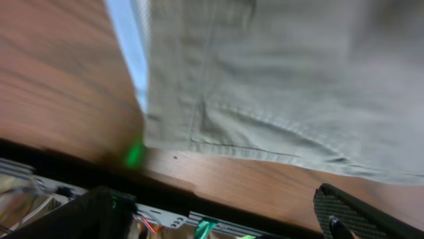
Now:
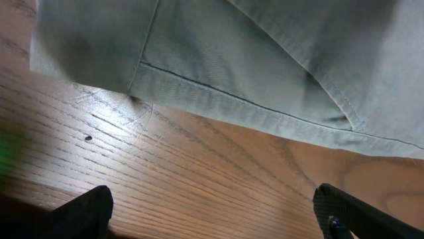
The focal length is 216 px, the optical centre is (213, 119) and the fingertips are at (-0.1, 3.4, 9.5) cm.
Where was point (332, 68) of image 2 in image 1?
[325, 134]
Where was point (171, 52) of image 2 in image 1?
[205, 136]
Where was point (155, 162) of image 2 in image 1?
[213, 169]
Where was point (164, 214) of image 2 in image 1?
[223, 192]
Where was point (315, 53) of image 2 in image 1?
[306, 128]
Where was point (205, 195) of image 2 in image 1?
[248, 186]
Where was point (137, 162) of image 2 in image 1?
[203, 168]
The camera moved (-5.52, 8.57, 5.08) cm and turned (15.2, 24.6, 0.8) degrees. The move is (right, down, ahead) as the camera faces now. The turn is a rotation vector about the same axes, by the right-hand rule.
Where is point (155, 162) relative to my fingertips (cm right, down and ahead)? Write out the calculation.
In image 1: (213, 169)
Lens distortion: small
Without the rotation = (213, 169) rotated by (-15.2, -24.6, -0.8) degrees = (109, 246)
Shift in y = 246 - 162 = 84 px
Pixels from centre = 246 - 119 = 127 px
Depth = (focal length * move down - pixels from centre * move ahead) / shift = (216 * 8.57 - 127 * 5.08) / 84 = (1851.12 - 645.16) / 84 = 1205.96 / 84 = 14.4 cm
Right of the camera = (x - centre x) * depth / focal length = (155 - 213) * 14.4 / 216 = -3.9 cm
Down from the camera = (y - centre y) * depth / focal length = (162 - 119) * 14.4 / 216 = 2.9 cm
Offset = (right, down, depth) - fingertips = (-3.9, 2.9, 14.4) - (-0.1, 3.4, 9.5) = (-3.8, -0.5, 4.9) cm
Would closing now pinch that exact spot? no
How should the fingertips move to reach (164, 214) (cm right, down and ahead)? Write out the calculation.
In image 1: (223, 192)
Lens distortion: small
Without the rotation = (223, 192) rotated by (-15.2, -24.6, -0.8) degrees = (121, 275)
Shift in y = 275 - 214 = 61 px
Pixels from centre = 275 - 119 = 156 px
Depth = (focal length * move down - pixels from centre * move ahead) / shift = (216 * 8.57 - 156 * 5.08) / 61 = (1851.12 - 792.48) / 61 = 1058.64 / 61 = 17.4 cm
Right of the camera = (x - centre x) * depth / focal length = (164 - 213) * 17.4 / 216 = -3.9 cm
Down from the camera = (y - centre y) * depth / focal length = (214 - 119) * 17.4 / 216 = 7.7 cm
Offset = (right, down, depth) - fingertips = (-3.9, 7.7, 17.4) - (-0.1, 3.4, 9.5) = (-3.8, 4.3, 7.9) cm
Would closing now pinch that exact spot? no
